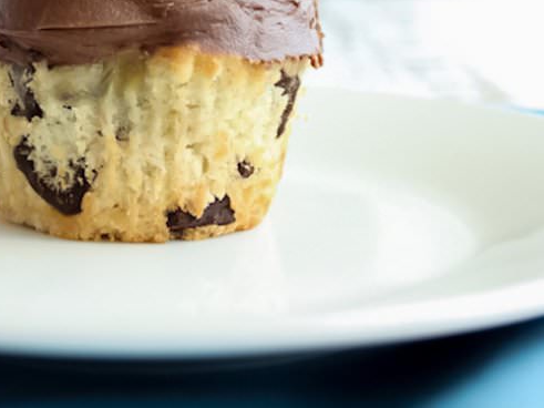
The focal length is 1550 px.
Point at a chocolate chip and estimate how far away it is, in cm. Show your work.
Pixel: (44, 187)
Edges: (13, 151), (81, 202)
Span in the image = √((81 − 13)² + (202 − 151)²) = 85 px
Actual span ≈ 1.6 cm
Depth = focal length × actual span / span in the image = 1550 × 1.6 / 85 = 29.2 cm
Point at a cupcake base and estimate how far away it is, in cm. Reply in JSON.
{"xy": [132, 141], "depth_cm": 29.0}
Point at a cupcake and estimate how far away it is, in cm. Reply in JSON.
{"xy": [134, 57], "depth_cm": 28.0}
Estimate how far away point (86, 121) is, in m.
0.29
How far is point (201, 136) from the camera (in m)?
0.29
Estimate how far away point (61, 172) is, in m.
0.29
